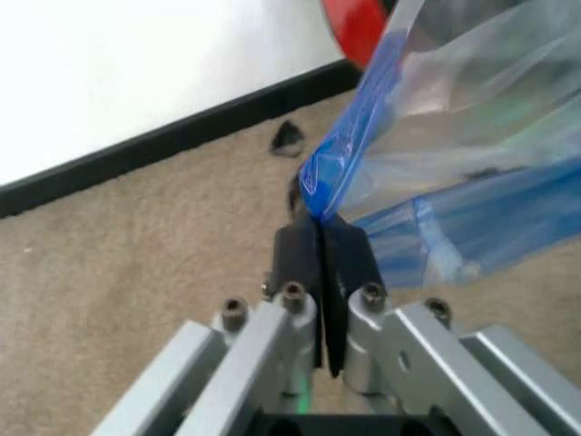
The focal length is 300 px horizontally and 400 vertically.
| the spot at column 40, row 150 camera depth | 46 cm |
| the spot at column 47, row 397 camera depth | 39 cm |
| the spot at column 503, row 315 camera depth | 36 cm |
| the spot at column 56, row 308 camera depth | 44 cm |
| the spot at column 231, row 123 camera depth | 52 cm |
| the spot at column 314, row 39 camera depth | 46 cm |
